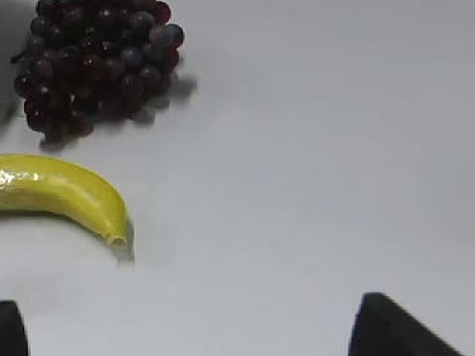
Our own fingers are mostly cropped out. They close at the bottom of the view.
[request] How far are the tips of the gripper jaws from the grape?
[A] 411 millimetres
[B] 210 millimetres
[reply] A
